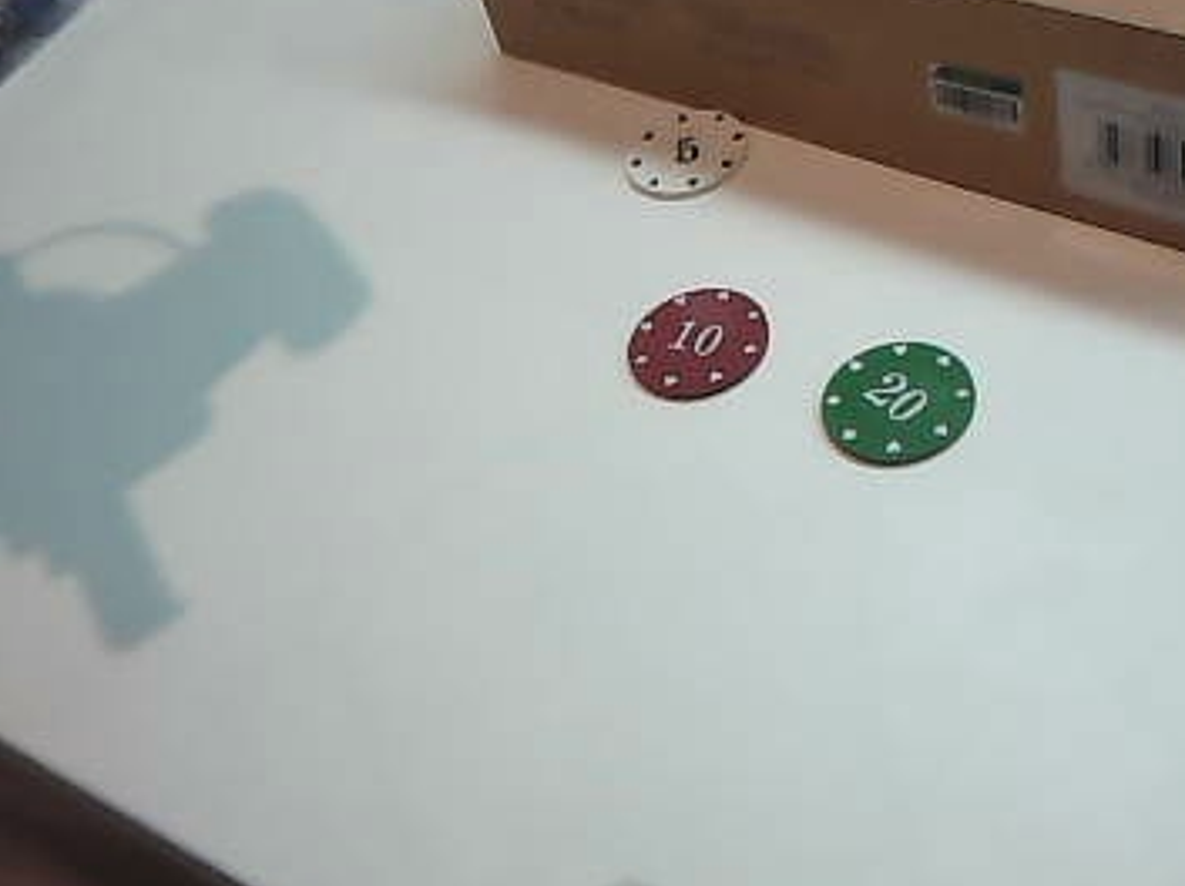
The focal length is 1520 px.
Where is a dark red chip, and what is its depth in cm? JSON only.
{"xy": [699, 343], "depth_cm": 40.8}
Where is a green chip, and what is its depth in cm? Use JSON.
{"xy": [901, 397], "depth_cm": 37.9}
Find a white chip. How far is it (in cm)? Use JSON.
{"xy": [686, 152], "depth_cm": 46.5}
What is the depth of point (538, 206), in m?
0.464
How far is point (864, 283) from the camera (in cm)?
41.2
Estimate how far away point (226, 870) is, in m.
0.330
